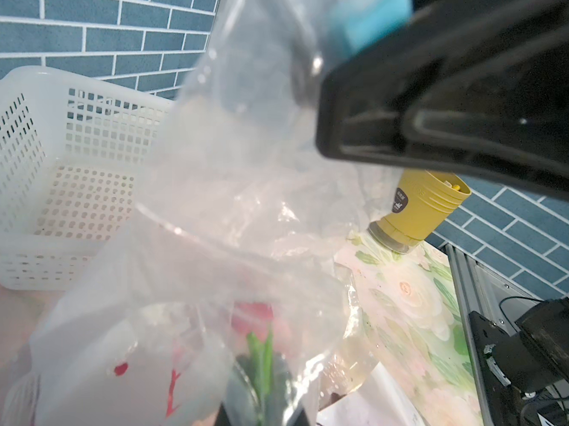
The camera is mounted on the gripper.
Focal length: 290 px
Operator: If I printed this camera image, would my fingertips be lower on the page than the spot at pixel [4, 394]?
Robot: No.
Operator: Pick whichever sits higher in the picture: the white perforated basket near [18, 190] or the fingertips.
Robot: The white perforated basket near [18, 190].
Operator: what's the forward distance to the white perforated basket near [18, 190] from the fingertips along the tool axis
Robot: About 211 millimetres.
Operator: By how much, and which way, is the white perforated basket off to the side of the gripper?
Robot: 254 millimetres left.
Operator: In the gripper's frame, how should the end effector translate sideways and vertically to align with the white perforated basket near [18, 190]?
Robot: 254 millimetres left, 44 millimetres down.
